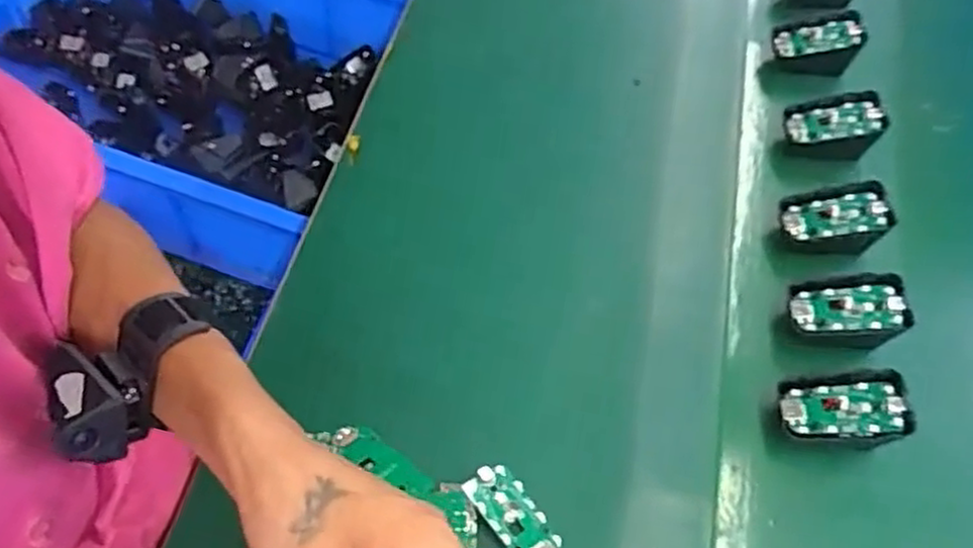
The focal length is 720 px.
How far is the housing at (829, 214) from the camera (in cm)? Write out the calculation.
Opposite edges: (777, 234), (894, 211)
Physical size ≈ 8.4 cm
Apparent size = sqrt((894 - 777)^2 + (234 - 211)^2) = 119 px
Depth = focal length * physical size / apparent size = 720 * 8.4 / 119 = 50.8 cm
